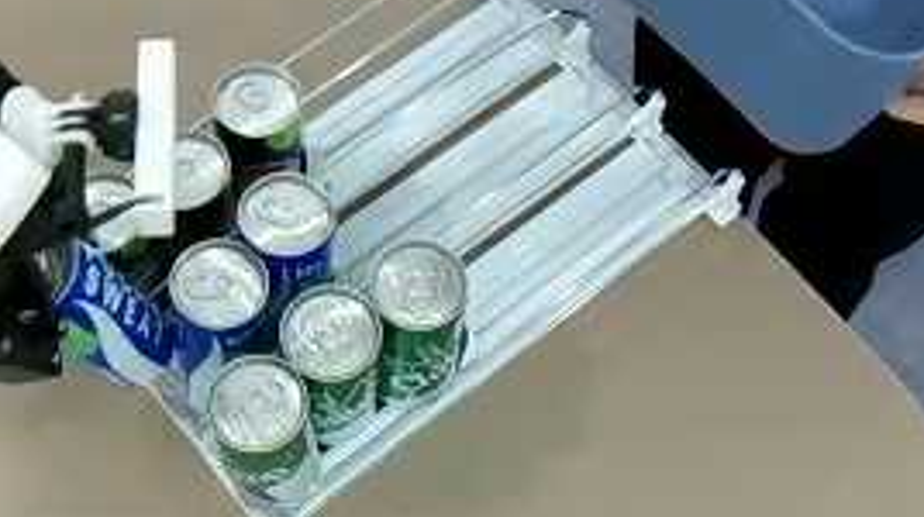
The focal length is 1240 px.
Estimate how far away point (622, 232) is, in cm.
79.3
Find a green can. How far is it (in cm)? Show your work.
Pixel: (256, 411)
Opposite edges: (213, 434), (309, 422)
Span in the image = √((309 − 213)² + (434 − 422)²) = 97 px
True span ≈ 4.8 cm
Depth = focal length × true span ÷ span in the image = 1240 × 4.8 ÷ 97 = 61.4 cm
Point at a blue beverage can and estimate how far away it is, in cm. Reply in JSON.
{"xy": [118, 332], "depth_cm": 63.5}
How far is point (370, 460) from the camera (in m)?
0.749
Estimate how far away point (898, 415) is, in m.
0.759
